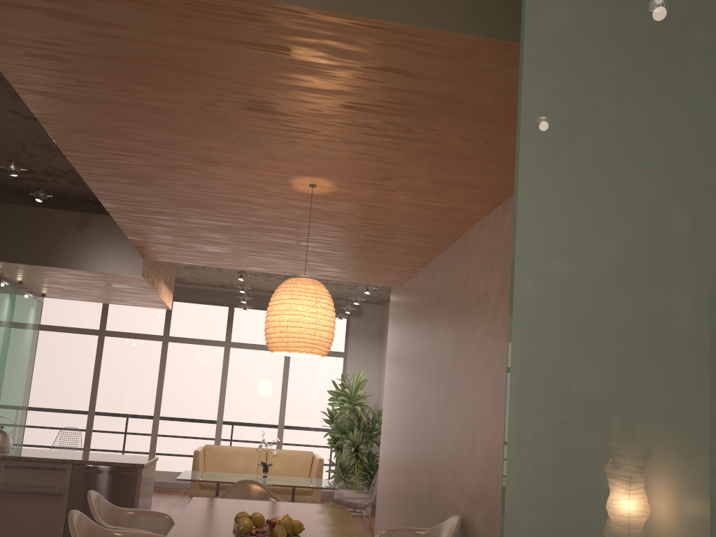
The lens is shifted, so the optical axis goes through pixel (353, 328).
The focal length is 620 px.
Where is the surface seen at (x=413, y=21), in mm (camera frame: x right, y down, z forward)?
(209, -1063, 2137)

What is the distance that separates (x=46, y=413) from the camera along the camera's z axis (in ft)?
32.4

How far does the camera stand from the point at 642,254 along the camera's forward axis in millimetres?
986

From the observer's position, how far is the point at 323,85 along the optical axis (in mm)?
2576

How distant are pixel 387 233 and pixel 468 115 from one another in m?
1.88

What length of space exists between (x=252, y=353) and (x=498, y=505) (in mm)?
7549

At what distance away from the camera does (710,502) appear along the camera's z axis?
37.5 inches

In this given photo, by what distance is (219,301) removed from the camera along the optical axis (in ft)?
34.4

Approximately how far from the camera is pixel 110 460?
5.25 metres

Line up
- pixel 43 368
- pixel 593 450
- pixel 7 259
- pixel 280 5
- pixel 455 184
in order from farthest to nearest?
pixel 43 368
pixel 7 259
pixel 455 184
pixel 280 5
pixel 593 450

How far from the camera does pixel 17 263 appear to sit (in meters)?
5.90

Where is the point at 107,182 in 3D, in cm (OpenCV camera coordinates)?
(-157, -94, 395)

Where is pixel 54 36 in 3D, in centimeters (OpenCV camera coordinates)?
(-114, -112, 237)

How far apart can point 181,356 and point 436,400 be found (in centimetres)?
657

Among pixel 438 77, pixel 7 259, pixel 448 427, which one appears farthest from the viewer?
pixel 7 259

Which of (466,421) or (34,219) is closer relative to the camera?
(466,421)

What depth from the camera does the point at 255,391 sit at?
1042 cm

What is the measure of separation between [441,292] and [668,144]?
153 inches

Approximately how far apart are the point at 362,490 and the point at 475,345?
588 cm

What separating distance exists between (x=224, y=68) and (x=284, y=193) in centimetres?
142

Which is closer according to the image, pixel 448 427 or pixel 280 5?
pixel 280 5

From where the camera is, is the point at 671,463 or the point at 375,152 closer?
the point at 671,463

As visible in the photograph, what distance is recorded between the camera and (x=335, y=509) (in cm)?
410
